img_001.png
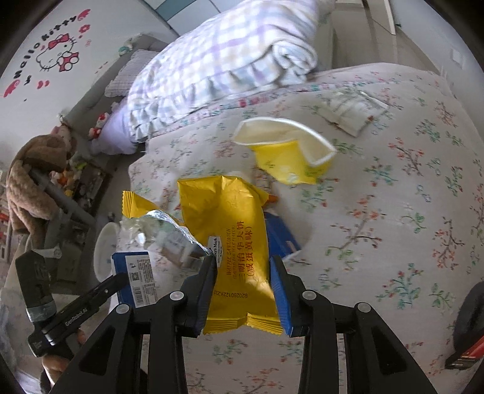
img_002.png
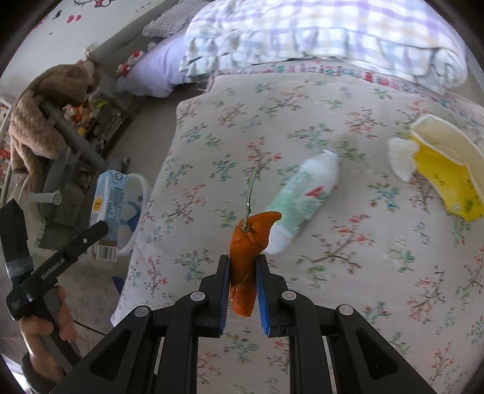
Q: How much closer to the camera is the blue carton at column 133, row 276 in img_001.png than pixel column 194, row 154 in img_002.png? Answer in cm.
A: 6.6
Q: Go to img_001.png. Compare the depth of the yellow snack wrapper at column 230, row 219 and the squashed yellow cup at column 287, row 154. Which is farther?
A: squashed yellow cup
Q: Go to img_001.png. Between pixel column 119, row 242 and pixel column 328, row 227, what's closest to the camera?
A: pixel column 328, row 227
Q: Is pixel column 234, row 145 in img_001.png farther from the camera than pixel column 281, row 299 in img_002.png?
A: Yes
